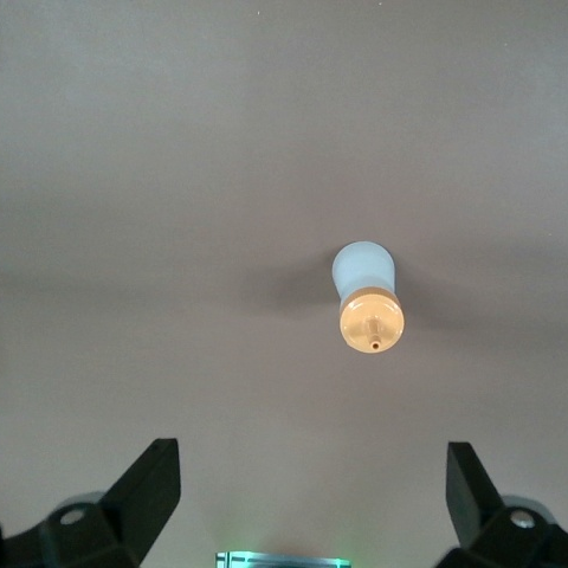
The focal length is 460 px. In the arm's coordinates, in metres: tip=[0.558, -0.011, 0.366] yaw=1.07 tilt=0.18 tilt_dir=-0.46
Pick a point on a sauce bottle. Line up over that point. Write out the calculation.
Sauce bottle: at (366, 302)
Where the gripper would land: (331, 245)
Offset right in the picture ≈ 0.030 m
Offset up in the picture ≈ -0.015 m
Picture right, in the arm's axes = (cos(yaw), sin(yaw)) = (cos(1.07), sin(1.07)) = (0.480, 0.877)
Picture up, in the arm's axes = (-sin(yaw), cos(yaw)) = (-0.877, 0.480)
Move = offset right × picture right + offset up × picture up = 0.030 × (0.480, 0.877) + (-0.015) × (-0.877, 0.480) = (0.028, 0.019) m
New position = tip + move = (0.558, -0.011) + (0.028, 0.019) = (0.586, 0.008) m
Distance to move = √(0.028² + 0.019²) = 0.034 m
Lined up already (within 0.02 m)? 0.034 ≥ 0.02, so no
